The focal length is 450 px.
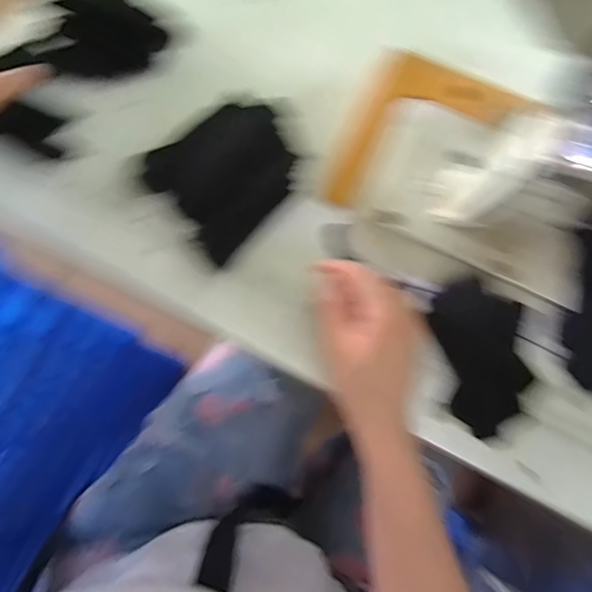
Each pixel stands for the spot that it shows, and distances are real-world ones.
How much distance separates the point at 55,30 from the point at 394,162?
0.371m

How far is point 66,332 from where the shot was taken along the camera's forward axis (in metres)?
0.529

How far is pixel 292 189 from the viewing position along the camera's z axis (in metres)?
0.418

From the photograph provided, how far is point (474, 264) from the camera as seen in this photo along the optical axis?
1.299 feet

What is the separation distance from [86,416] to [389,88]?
603 mm

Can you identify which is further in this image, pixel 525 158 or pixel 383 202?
pixel 383 202

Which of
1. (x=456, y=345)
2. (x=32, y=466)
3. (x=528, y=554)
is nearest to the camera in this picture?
(x=456, y=345)

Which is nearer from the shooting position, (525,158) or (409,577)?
(525,158)

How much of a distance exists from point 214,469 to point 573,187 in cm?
44.1

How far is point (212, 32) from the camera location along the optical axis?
465 mm

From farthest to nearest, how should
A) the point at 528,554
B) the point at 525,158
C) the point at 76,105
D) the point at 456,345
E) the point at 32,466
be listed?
the point at 528,554 > the point at 32,466 > the point at 76,105 > the point at 456,345 > the point at 525,158

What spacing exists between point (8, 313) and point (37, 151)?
0.154m

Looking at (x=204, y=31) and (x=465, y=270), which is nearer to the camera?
(x=465, y=270)

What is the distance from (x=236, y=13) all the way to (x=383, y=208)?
0.291m

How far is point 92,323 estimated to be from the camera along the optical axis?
1.872ft

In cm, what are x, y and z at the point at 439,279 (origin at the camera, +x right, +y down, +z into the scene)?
(13.1, -1.8, 40.3)

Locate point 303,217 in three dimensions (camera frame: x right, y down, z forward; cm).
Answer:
(0.8, -7.8, 41.7)

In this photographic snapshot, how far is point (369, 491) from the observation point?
0.373m

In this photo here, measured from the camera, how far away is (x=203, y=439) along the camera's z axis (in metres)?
0.528

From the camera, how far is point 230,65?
0.459 metres

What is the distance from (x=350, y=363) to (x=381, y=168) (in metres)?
0.190

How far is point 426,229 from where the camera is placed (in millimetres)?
407

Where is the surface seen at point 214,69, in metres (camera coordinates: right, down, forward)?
(-0.088, -0.248, 0.454)
